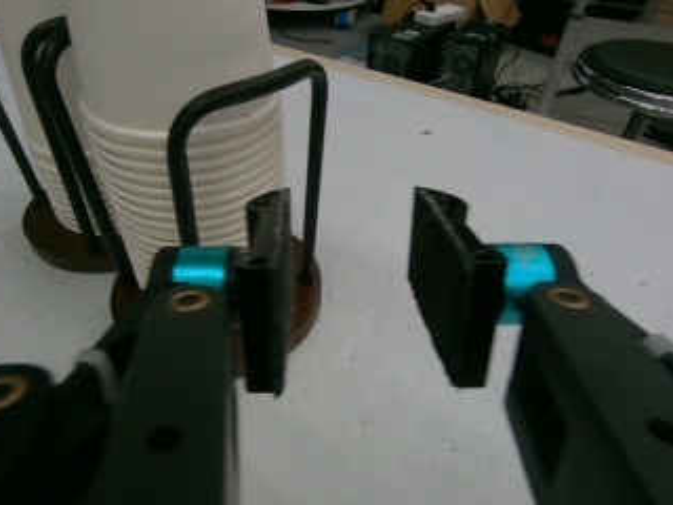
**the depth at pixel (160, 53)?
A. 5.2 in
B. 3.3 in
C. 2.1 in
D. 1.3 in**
A

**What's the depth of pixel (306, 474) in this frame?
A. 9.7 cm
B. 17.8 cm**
B

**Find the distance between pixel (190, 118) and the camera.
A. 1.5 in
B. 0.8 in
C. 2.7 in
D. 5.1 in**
D

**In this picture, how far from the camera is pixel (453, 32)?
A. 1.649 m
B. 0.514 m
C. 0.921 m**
A

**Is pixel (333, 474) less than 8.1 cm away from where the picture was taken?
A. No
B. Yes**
A

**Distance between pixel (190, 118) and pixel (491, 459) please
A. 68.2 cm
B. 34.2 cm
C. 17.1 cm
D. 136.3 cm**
C

